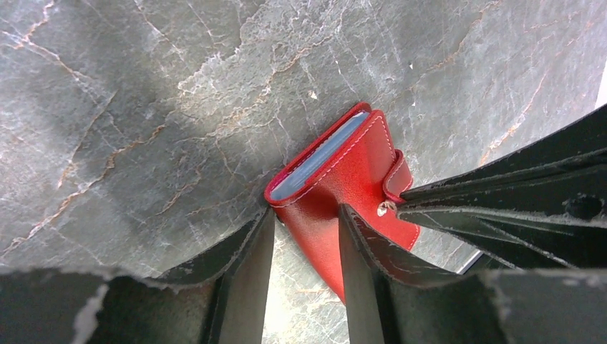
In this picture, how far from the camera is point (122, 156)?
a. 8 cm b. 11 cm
b.
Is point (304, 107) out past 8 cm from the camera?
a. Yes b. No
a.
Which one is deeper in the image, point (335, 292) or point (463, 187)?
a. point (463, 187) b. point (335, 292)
b.
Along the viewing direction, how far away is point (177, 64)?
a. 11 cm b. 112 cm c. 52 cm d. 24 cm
a.
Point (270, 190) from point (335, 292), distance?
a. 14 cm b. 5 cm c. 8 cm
c.
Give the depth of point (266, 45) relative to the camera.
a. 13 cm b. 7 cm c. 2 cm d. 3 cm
a.
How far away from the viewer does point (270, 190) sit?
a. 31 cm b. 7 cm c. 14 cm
c.
